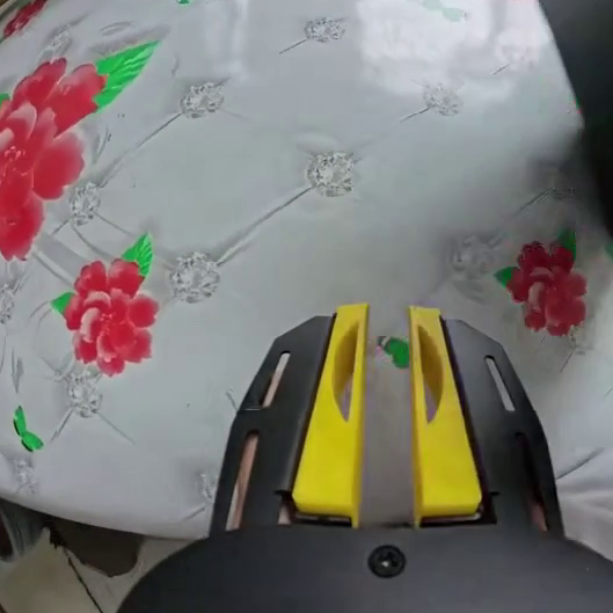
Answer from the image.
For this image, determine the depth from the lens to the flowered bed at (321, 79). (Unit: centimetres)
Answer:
Around 19.8 cm.
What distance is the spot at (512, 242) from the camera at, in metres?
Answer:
I'd estimate 0.190 m.
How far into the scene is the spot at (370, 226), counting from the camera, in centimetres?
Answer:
Roughly 19.3 cm from the viewpoint.
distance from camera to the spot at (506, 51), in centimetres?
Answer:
The spot at (506, 51) sits about 19.7 cm away.
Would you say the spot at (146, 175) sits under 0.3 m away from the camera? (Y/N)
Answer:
Y.
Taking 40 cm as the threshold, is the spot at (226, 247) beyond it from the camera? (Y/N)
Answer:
N.
